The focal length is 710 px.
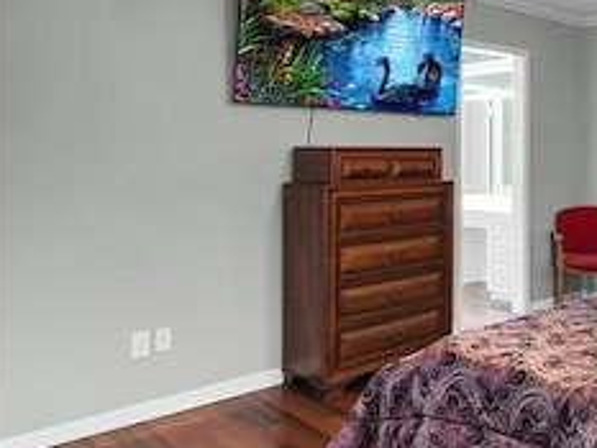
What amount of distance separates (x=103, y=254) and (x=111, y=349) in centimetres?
45

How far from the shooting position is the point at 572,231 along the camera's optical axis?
17.4ft

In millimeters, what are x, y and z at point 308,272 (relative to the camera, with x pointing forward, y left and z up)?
(3990, -88, -261)

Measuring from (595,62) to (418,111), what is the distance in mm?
1989

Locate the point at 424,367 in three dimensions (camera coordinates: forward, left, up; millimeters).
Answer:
(2176, -390, -440)

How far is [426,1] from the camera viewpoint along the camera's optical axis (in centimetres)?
435

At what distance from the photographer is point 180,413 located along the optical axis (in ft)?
12.8

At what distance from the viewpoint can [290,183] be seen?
4210mm

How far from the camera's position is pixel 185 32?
387 centimetres

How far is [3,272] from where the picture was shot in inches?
139

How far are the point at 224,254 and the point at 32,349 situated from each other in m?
0.96

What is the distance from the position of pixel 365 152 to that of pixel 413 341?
1159 millimetres

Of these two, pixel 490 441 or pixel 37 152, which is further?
pixel 37 152

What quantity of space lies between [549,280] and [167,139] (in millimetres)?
3236

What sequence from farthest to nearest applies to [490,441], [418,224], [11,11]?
1. [418,224]
2. [11,11]
3. [490,441]

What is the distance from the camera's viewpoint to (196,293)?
158 inches

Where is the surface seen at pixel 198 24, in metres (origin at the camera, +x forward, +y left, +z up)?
(3.90, 0.46, 1.02)

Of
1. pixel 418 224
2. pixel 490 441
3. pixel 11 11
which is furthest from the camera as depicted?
pixel 418 224

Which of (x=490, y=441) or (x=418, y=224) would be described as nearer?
(x=490, y=441)

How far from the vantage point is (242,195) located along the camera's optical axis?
4088mm

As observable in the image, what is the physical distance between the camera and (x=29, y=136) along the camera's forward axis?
3.56 m

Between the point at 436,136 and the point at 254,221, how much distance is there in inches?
56.2
